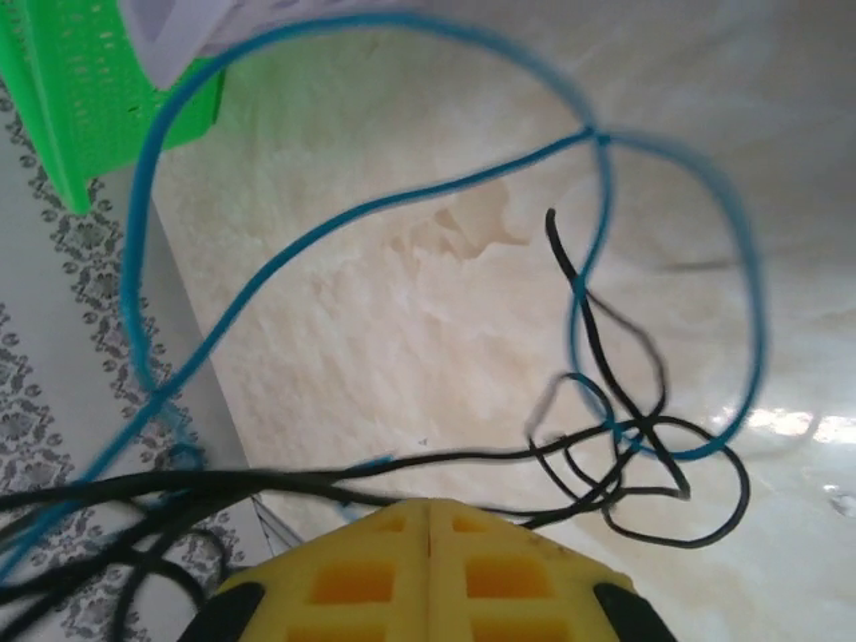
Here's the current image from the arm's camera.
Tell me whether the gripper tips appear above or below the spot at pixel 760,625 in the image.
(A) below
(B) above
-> B
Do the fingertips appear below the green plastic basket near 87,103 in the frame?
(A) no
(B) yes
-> B
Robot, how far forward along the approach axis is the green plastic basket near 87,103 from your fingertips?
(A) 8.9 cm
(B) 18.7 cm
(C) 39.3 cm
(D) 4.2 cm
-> B
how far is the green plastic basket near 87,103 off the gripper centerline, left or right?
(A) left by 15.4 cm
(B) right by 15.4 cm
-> A
